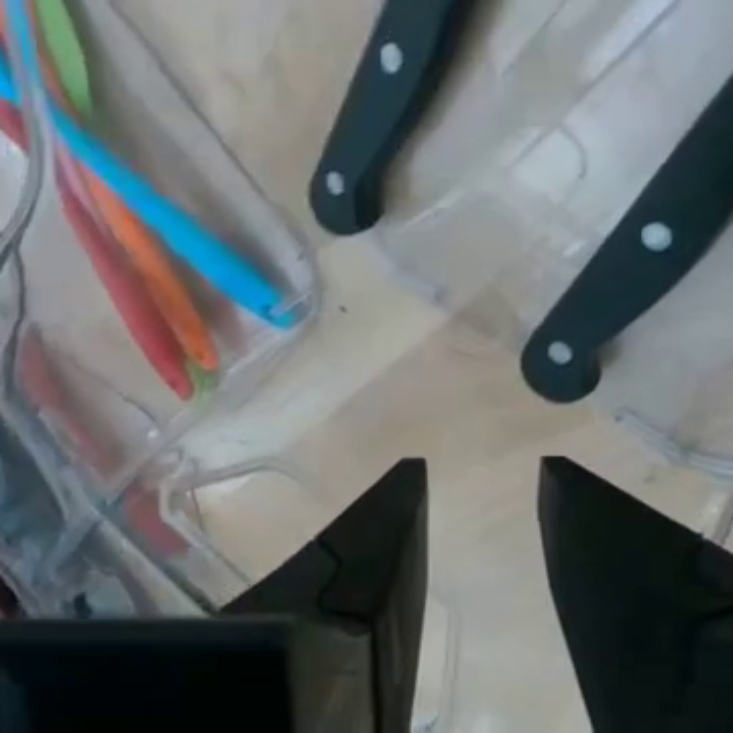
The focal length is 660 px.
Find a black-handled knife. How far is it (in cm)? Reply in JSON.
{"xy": [402, 70], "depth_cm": 15.0}
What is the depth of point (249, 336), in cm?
27.5
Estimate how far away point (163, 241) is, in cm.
26.0
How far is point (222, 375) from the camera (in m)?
0.31
